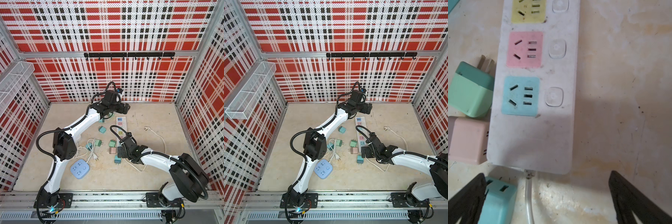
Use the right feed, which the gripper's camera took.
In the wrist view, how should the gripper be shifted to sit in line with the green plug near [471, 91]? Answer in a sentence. The planar move that aligns the end effector with the green plug near [471, 91] is 73 millimeters left and 46 millimeters up.
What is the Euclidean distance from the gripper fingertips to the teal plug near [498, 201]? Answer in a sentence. The separation between the fingertips and the teal plug near [498, 201] measures 57 millimeters.
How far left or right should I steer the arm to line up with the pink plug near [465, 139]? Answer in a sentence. Compared with the fingertips, the pink plug near [465, 139] sits off to the side by 75 millimeters left.
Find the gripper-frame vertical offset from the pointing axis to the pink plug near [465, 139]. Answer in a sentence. The up/down offset of the pink plug near [465, 139] from the tool axis, in the gripper's own frame, is 10 millimeters up.
